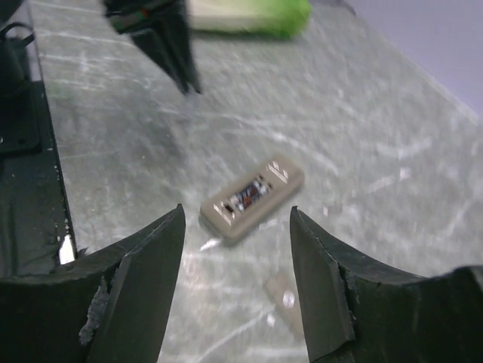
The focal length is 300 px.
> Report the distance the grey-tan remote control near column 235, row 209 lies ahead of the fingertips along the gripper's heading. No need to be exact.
0.09 m.
